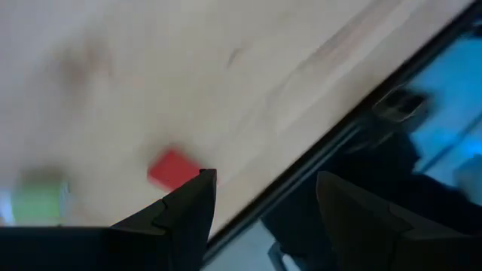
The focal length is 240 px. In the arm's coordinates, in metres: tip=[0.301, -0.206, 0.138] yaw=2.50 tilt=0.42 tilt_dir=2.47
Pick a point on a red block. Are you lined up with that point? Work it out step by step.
Red block: at (172, 168)
Going straight down, the gripper lands at: (192, 109)
Error right in the image ≈ -0.024 m
Error up in the image ≈ -0.059 m
Image right, in the arm's axes = (cos(yaw), sin(yaw)) = (cos(2.50), sin(2.50)) = (-0.801, 0.598)
Image up, in the arm's axes = (-sin(yaw), cos(yaw)) = (-0.598, -0.801)
Move = error right · image right + error up · image up = -0.024 · (-0.801, 0.598) + (-0.059) · (-0.598, -0.801) = (0.055, 0.033) m
New position = tip + move = (0.301, -0.206) + (0.055, 0.033) = (0.356, -0.173) m
Distance to move = √(0.055² + 0.033²) = 0.064 m
Lined up (within 0.02 m)? 0.064 ≥ 0.02, so no
